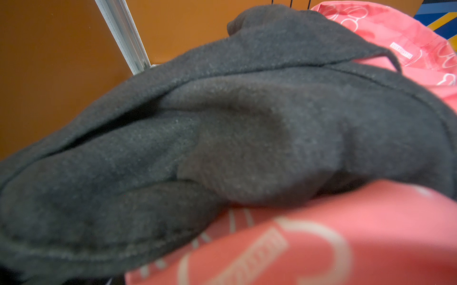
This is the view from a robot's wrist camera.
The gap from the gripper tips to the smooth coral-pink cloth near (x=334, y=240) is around 6.2cm.
